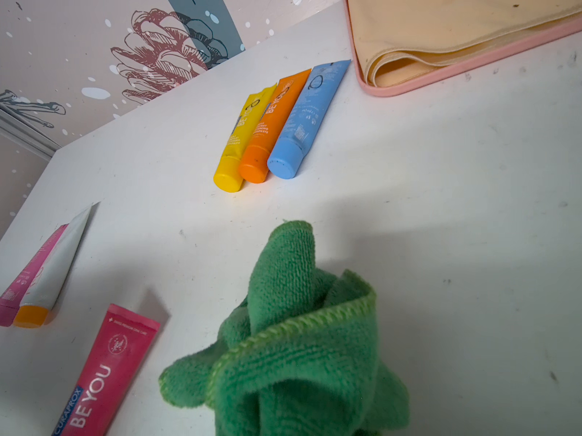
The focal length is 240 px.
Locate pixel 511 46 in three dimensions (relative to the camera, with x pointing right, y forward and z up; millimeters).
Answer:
(145, 171, 106)

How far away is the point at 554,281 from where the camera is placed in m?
0.120

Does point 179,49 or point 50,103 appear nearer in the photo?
point 179,49

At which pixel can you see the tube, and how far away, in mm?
(105, 370), 171 mm

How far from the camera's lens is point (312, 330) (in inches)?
2.42

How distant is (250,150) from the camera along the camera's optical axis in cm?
21.7

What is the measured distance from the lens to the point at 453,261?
5.44 inches

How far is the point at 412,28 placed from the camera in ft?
0.667

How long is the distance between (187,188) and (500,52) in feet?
0.896

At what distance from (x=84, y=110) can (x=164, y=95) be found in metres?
0.249

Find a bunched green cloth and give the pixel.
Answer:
(299, 339)

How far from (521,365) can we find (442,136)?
122 millimetres

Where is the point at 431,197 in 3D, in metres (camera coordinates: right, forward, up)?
(0.084, 0.153, 0.011)

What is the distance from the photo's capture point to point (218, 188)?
232 mm

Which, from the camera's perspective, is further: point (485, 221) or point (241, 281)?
point (241, 281)

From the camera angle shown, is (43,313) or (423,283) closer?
(423,283)

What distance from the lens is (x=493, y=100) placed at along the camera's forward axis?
0.528 feet

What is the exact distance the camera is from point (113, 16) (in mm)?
371

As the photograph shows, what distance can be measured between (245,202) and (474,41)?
20.2 cm
